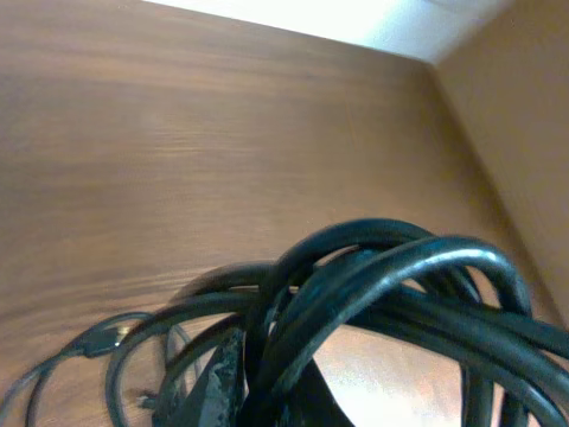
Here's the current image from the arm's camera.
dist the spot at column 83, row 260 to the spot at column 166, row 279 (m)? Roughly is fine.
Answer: 0.08
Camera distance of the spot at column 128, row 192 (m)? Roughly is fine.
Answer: 0.39
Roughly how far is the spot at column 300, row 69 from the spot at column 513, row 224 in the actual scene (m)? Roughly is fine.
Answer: 0.54
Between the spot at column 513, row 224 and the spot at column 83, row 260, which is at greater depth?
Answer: spot at column 513, row 224
